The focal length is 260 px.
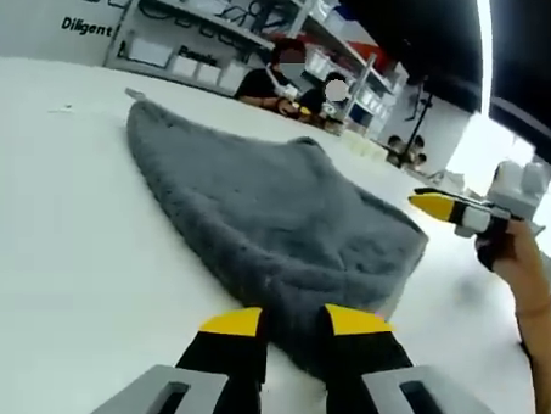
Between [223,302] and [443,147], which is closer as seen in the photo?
[223,302]

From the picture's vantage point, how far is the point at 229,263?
0.448 ft

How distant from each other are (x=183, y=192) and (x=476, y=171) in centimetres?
618.8

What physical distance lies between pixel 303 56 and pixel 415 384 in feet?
6.007

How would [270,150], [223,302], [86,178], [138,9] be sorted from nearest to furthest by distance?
[223,302] < [86,178] < [270,150] < [138,9]

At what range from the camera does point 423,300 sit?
0.668ft

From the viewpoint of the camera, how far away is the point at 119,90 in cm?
42.7

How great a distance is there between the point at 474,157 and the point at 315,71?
4.318m

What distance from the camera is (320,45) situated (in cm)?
316.6

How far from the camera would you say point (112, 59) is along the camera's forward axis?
136.7 centimetres

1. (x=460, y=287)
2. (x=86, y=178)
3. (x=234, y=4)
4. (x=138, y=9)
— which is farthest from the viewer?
(x=234, y=4)

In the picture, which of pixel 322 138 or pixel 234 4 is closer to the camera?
pixel 322 138

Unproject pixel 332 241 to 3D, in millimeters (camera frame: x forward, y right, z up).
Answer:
(214, 48, -30)

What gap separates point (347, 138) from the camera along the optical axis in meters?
1.243

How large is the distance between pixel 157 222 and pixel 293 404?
13.2cm

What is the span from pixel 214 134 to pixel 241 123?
0.264 meters

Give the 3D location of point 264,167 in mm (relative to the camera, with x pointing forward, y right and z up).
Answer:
(322, -14, 49)

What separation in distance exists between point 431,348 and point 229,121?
548mm

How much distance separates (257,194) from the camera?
0.244 m

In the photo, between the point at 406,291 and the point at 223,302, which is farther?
the point at 406,291

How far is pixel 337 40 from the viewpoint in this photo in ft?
8.656

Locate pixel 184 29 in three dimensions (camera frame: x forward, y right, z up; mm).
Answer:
(2026, -950, 1747)

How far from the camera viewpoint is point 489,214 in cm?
21.5
